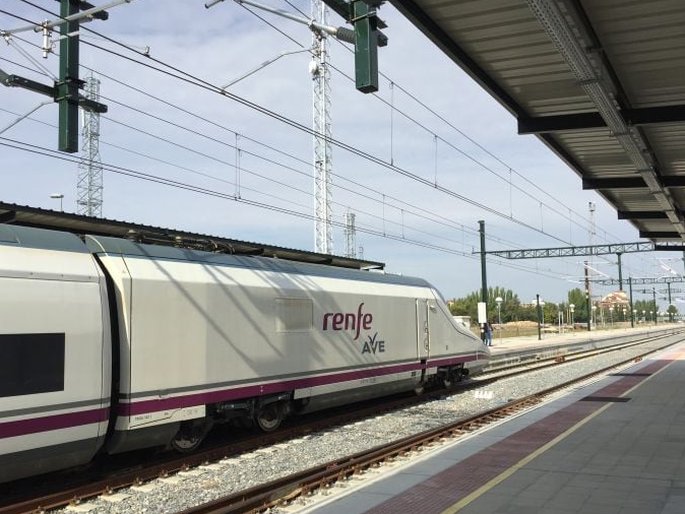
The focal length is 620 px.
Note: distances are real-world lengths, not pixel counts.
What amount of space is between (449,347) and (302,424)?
6.17 metres

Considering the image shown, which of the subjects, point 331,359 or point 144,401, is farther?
point 331,359

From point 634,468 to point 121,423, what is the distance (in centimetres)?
661

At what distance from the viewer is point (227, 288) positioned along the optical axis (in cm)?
983

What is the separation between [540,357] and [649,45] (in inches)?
934

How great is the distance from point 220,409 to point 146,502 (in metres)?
2.46

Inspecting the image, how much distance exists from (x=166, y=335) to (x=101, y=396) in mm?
1235

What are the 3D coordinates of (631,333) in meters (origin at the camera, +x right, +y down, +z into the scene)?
(33.31, 8.86, 71.76)

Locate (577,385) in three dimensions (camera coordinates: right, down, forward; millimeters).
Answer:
(7001, 3829, 18509)

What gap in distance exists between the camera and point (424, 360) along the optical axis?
52.3 ft

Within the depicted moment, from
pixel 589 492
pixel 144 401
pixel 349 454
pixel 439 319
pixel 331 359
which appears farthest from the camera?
pixel 439 319

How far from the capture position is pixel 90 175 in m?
45.7

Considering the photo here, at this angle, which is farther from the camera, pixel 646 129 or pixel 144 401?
pixel 646 129

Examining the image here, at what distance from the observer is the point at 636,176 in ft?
55.5

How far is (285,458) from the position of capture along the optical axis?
31.3 feet

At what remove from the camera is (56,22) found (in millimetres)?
8615

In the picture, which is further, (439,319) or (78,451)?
(439,319)

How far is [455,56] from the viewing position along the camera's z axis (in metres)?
9.20

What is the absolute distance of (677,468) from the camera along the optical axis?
25.8 feet

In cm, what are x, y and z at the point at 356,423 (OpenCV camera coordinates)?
(28, 342, 1279)

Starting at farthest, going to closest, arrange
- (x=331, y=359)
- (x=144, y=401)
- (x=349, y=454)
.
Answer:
(x=331, y=359), (x=349, y=454), (x=144, y=401)

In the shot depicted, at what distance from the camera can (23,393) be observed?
272 inches

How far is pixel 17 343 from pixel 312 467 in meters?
4.00
